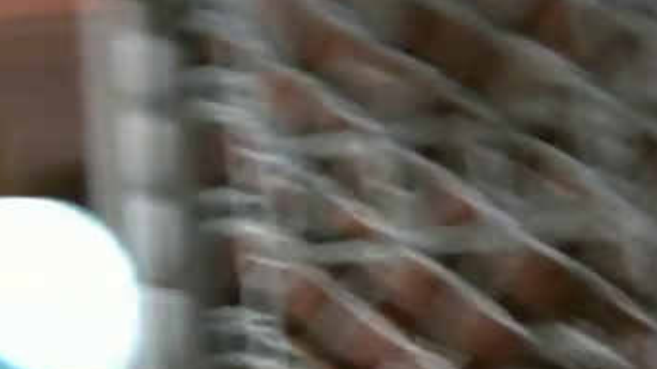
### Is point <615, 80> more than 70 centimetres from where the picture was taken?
no

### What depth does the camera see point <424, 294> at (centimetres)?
roughly 31.3 centimetres

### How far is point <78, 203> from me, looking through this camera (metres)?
roughly 0.338 metres

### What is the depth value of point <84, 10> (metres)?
roughly 0.368 metres

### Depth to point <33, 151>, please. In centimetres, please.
roughly 34.7 centimetres

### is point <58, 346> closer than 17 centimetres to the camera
no

